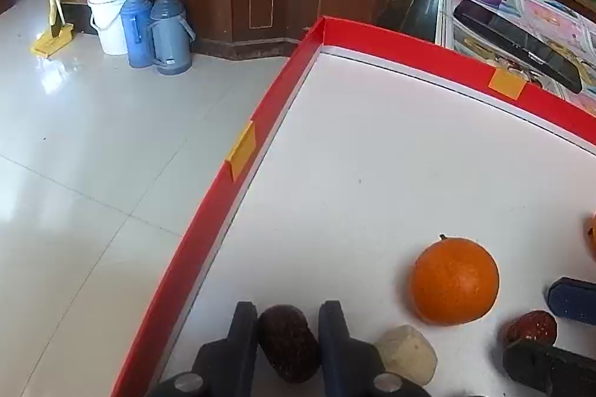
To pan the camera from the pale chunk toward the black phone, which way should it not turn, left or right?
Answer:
left
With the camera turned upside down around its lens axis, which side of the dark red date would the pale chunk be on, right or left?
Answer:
left
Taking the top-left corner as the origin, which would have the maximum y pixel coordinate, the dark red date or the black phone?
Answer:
the dark red date
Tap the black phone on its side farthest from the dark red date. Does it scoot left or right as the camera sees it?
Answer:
left
